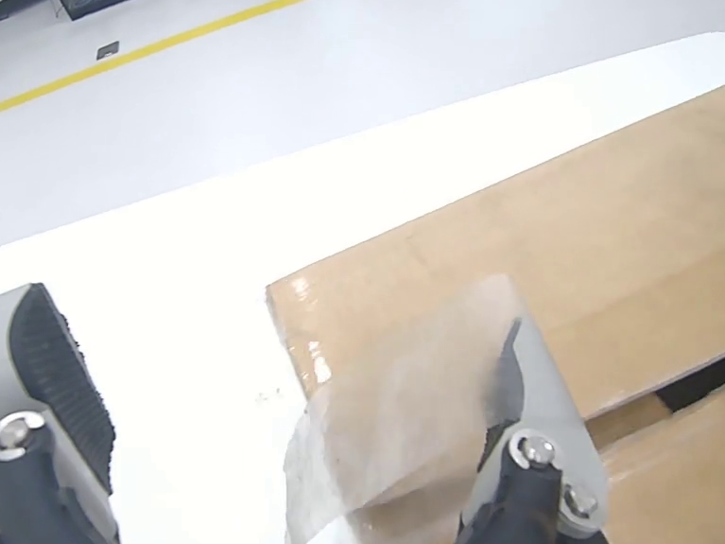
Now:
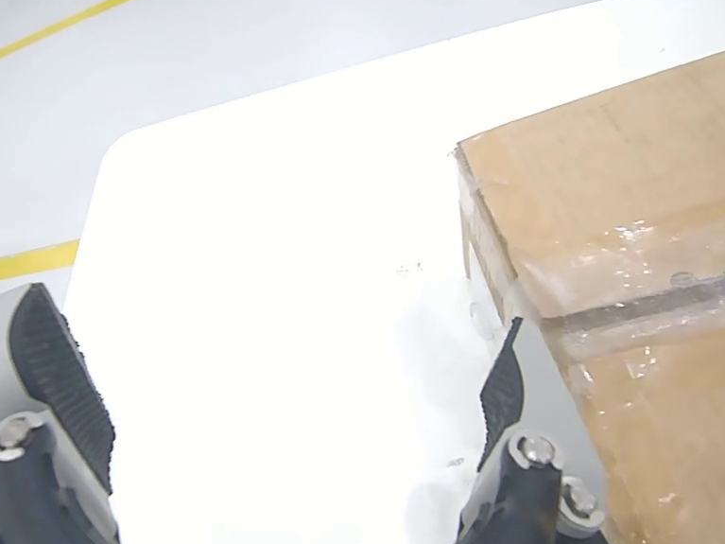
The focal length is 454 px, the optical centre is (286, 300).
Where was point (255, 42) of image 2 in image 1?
[136, 147]
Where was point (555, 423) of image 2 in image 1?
on the gripper
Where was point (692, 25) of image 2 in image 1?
[507, 128]
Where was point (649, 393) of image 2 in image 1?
out of view
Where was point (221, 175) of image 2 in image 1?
[67, 302]
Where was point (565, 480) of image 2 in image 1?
on the gripper
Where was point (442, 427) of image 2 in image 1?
out of view
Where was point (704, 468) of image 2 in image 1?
out of view
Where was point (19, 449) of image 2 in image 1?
on the gripper
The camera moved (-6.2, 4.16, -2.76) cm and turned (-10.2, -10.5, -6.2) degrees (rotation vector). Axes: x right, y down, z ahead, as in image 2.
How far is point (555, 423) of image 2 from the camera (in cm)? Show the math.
Same point in image 1: it moves with the camera, so can't triangulate
Depth ≈ 9.3 cm
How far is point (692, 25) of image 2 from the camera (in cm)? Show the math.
Same point in image 1: (507, 128)
Lens distortion: too large to triangulate
Depth ≈ 39.8 cm
